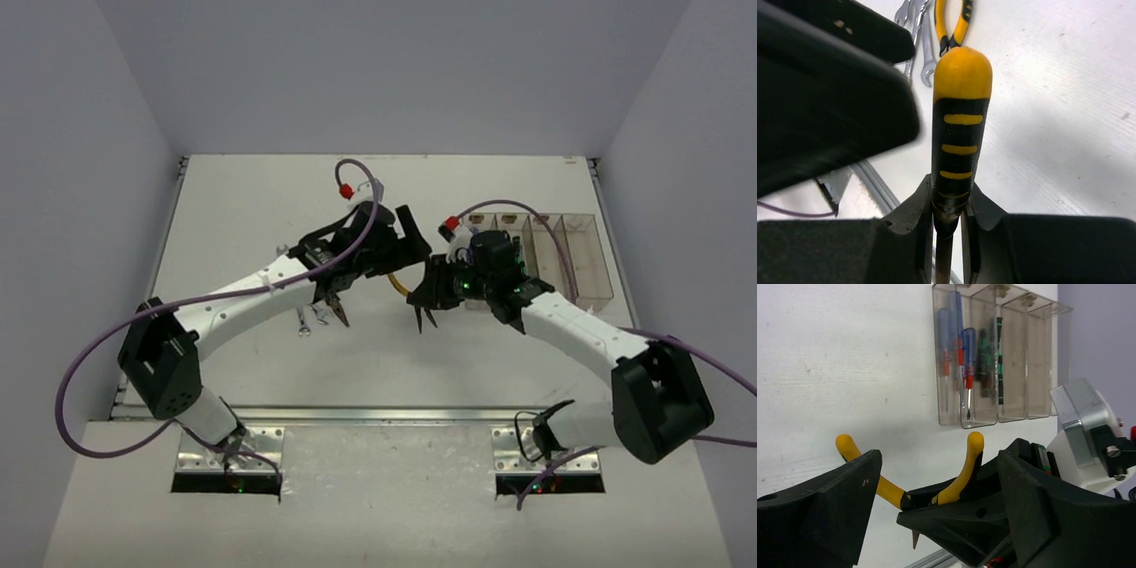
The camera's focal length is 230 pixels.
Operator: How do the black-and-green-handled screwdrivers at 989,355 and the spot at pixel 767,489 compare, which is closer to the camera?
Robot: The spot at pixel 767,489
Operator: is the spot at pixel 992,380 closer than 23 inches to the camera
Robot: Yes
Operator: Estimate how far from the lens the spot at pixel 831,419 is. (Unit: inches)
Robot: 11.1 inches
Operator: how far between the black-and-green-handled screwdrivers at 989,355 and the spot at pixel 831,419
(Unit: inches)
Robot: 10.8 inches
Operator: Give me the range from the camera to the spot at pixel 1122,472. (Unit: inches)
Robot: 4.7 inches
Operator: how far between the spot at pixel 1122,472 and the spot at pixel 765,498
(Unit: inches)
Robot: 6.3 inches
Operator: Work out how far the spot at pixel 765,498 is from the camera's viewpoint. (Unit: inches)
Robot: 2.9 inches
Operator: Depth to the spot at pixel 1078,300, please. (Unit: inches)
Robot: 22.0 inches
